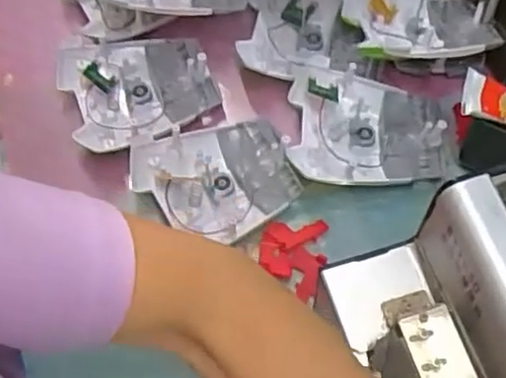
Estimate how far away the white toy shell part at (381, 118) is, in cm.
47.6
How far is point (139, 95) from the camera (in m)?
0.49
